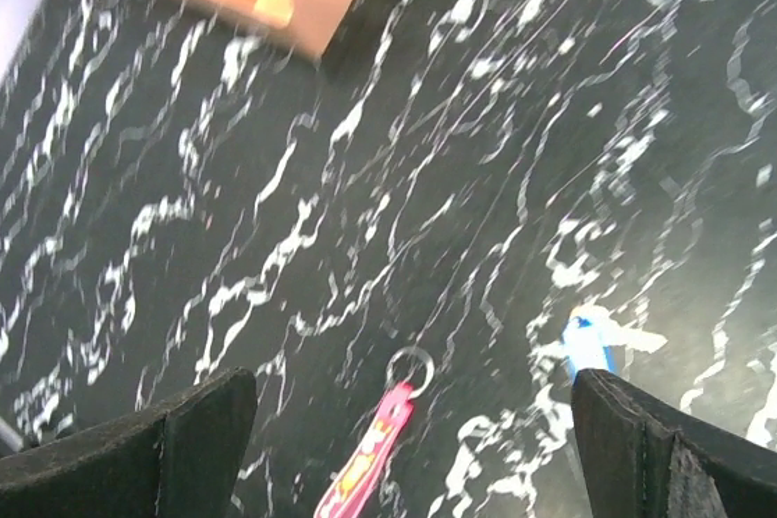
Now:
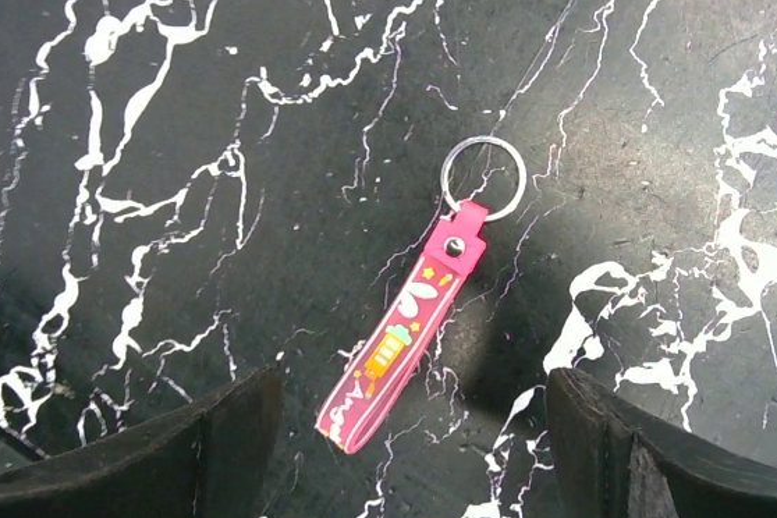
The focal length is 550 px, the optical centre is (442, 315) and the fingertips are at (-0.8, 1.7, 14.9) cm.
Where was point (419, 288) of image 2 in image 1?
[375, 433]
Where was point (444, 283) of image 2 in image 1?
[389, 430]
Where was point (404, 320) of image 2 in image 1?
[366, 453]
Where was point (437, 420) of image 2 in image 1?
out of view
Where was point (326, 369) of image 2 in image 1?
[323, 487]
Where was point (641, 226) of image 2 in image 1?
[494, 396]
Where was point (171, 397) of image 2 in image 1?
[232, 508]
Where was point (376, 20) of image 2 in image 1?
[356, 289]
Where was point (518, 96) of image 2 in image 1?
[427, 328]
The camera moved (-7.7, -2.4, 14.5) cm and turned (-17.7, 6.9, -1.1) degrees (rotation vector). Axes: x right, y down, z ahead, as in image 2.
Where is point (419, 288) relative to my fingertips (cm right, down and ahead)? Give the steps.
In image 1: (375, 433)
Lens distortion: small
Corrected for the turn = (375, 433) rotated by (17.7, -6.9, 1.1) degrees = (307, 260)
Disparity in x = 307 - 419 = -112 px
Pixels from centre = 307 - 442 = -135 px
Depth = (focal length * move right - pixels from centre * move ahead) / disparity = (550 * (-7.7) - (-135) * 14.5) / (-112) = (-4235 - (-1957.5)) / (-112) = -2277.5 / (-112) = 20.3 cm
Right of the camera = (x - centre x) * depth / focal length = (419 - 442) * 20.3 / 550 = -0.8 cm
Down from the camera = (y - centre y) * depth / focal length = (288 - 315) * 20.3 / 550 = -1.0 cm
Offset = (right, down, depth) - fingertips = (-0.8, -1.0, 20.3) - (-0.8, 1.7, 14.9) = (0.0, -2.7, 5.4) cm
Between the fingers? no
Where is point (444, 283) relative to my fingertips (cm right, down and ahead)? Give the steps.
In image 1: (389, 430)
Lens distortion: small
Corrected for the turn = (389, 430) rotated by (17.7, -6.9, 1.1) degrees = (321, 257)
Disparity in x = 321 - 444 = -123 px
Pixels from centre = 321 - 442 = -121 px
Depth = (focal length * move right - pixels from centre * move ahead) / disparity = (550 * (-7.7) - (-121) * 14.5) / (-123) = (-4235 - (-1754.5)) / (-123) = -2480.5 / (-123) = 20.2 cm
Right of the camera = (x - centre x) * depth / focal length = (444 - 442) * 20.2 / 550 = 0.1 cm
Down from the camera = (y - centre y) * depth / focal length = (283 - 315) * 20.2 / 550 = -1.2 cm
Offset = (right, down, depth) - fingertips = (0.1, -1.2, 20.2) - (-0.8, 1.7, 14.9) = (0.9, -2.9, 5.3) cm
Between the fingers? no
